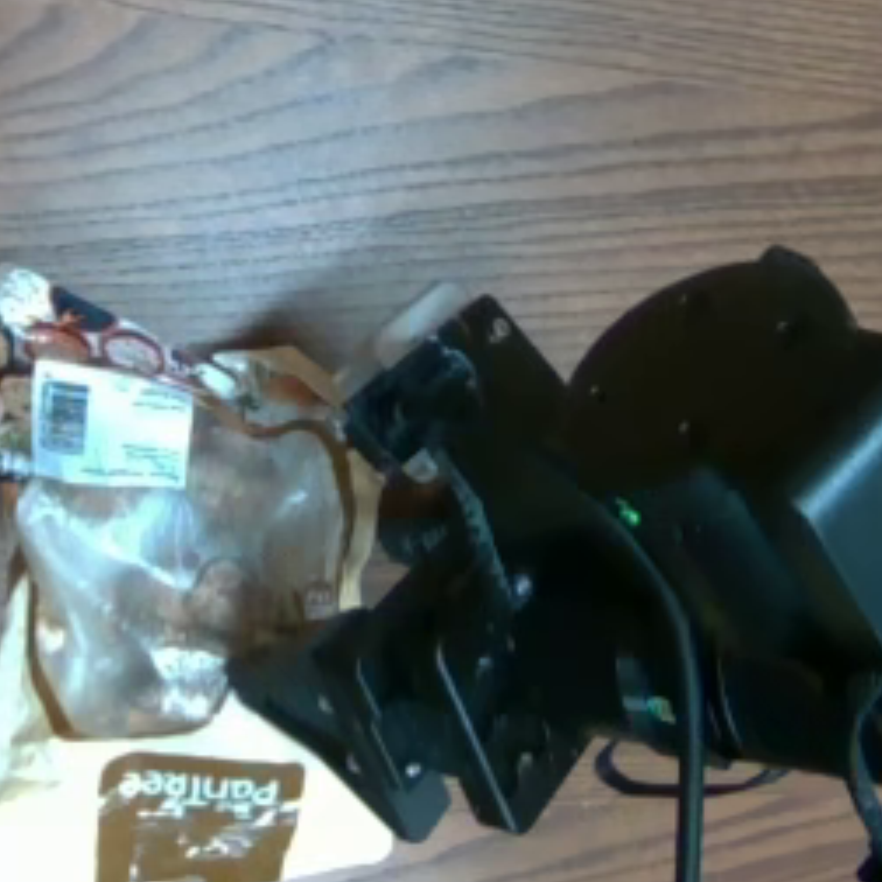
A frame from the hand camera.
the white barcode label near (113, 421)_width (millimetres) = 50
